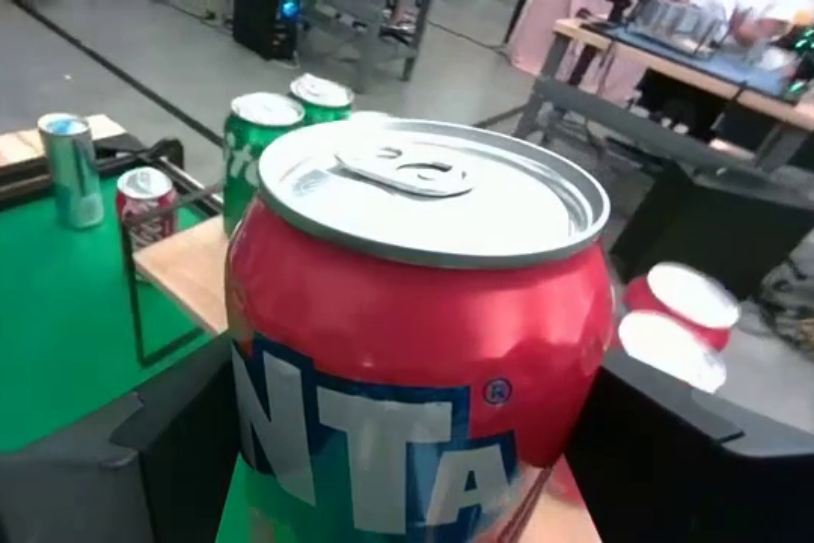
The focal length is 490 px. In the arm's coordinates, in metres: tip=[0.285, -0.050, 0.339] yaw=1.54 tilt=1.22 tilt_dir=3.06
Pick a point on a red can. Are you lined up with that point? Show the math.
Red can: pixel (418, 285)
Going straight down, the gripper lands at: (407, 350)
Error right in the image ≈ -0.010 m, ignoring height (the point only appears right of the landing spot because of the viewpoint)
Error up in the image ≈ -0.024 m, ignoring height (the point only appears above the landing spot because of the viewpoint)
Image right, in the arm's axes = (cos(yaw), sin(yaw)) = (cos(1.54), sin(1.54)) = (0.031, 1.000)
Image up, in the arm's axes = (-sin(yaw), cos(yaw)) = (-1.000, 0.031)
Move = error right × image right + error up × image up = -0.010 × (0.031, 1.000) + (-0.024) × (-1.000, 0.031) = (0.024, -0.011) m
Target = tip + move = (0.285, -0.050) + (0.024, -0.011) = (0.309, -0.061) m
Distance to move = √(0.024² + (-0.011)²) = 0.026 m
Lined up (within 0.02 m)? 0.026 ≥ 0.02, so no
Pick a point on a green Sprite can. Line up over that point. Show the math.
Green Sprite can: pixel (324, 97)
Going straight down, the gripper lands at: (407, 350)
Error right in the image ≈ -0.029 m
Error up in the image ≈ 0.339 m
Image right, in the arm's axes = (cos(yaw), sin(yaw)) = (cos(1.54), sin(1.54)) = (0.031, 1.000)
Image up, in the arm's axes = (-sin(yaw), cos(yaw)) = (-1.000, 0.031)
Move = error right × image right + error up × image up = -0.029 × (0.031, 1.000) + 0.339 × (-1.000, 0.031) = (-0.340, -0.018) m
Target = tip + move = (0.285, -0.050) + (-0.340, -0.018) = (-0.055, -0.068) m
Distance to move = √((-0.340)² + (-0.018)²) = 0.340 m
Lined up to begin with (within 0.02 m)? 0.340 ≥ 0.02, so no
